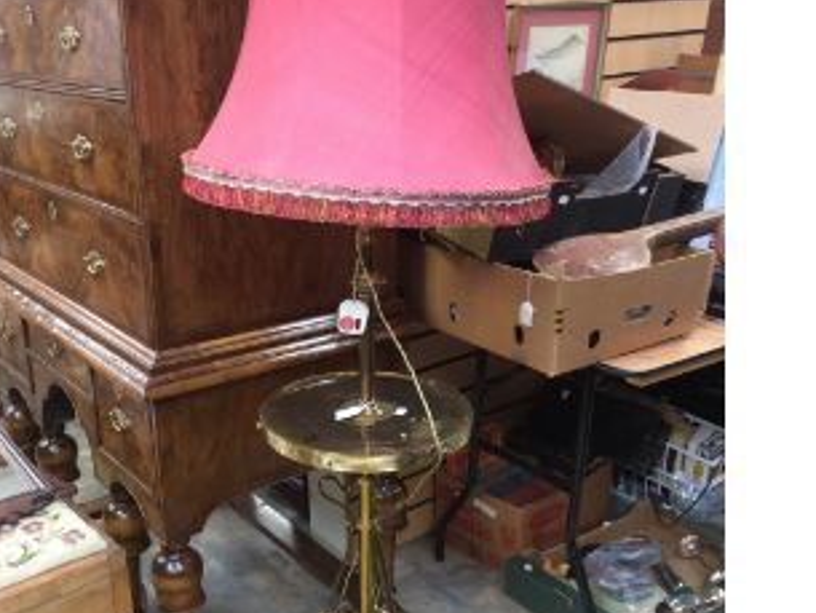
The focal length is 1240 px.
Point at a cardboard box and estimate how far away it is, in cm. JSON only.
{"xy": [555, 306], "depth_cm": 184.5}
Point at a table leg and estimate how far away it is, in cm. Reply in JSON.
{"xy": [576, 512], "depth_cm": 209.1}
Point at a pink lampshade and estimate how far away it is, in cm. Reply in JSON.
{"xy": [375, 44], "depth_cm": 134.6}
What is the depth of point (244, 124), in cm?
141.7
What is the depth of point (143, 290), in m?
1.742
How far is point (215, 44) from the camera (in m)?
1.684
